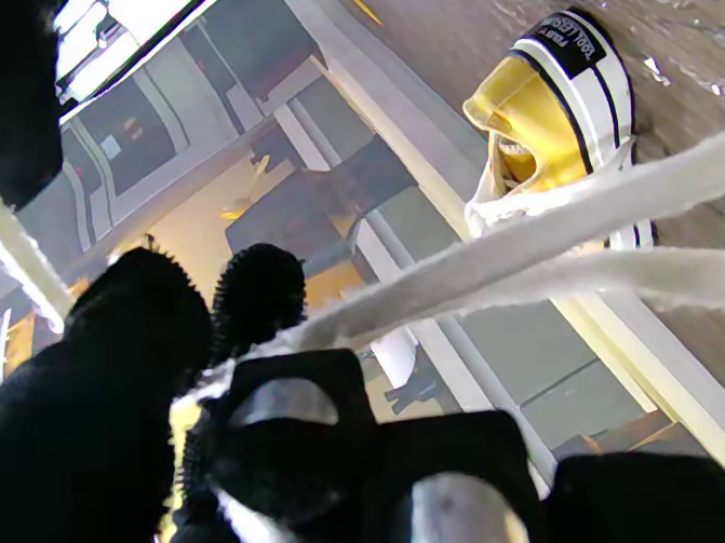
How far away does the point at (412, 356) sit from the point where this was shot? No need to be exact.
The point at (412, 356) sits about 23 in away.
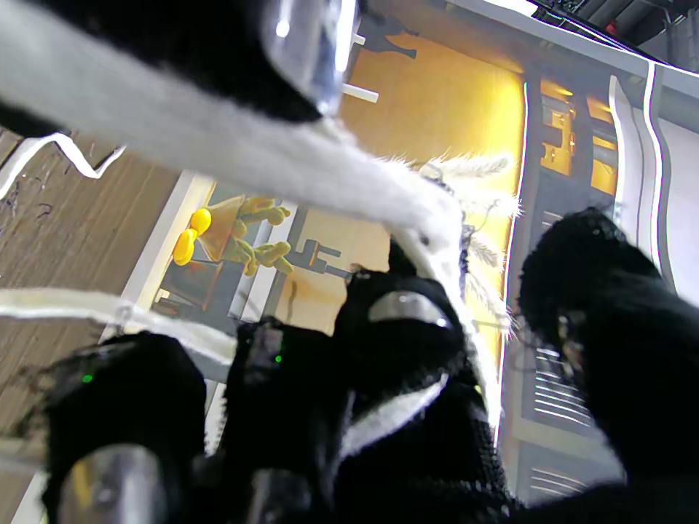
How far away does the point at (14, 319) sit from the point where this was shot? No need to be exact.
The point at (14, 319) sits about 11 in away.
